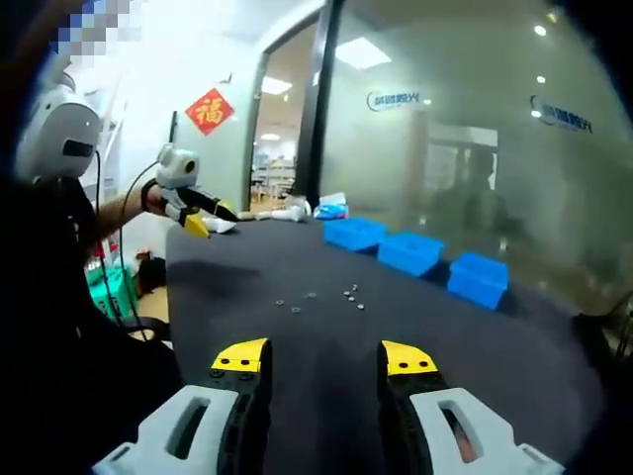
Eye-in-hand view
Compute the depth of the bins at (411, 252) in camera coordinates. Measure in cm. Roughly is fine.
~40 cm
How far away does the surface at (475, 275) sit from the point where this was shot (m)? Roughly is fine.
~0.30 m
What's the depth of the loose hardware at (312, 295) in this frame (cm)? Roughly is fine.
~31 cm
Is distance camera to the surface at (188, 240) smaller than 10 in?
no
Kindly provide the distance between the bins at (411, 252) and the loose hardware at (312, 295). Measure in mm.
~223 mm
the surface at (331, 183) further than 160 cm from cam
no
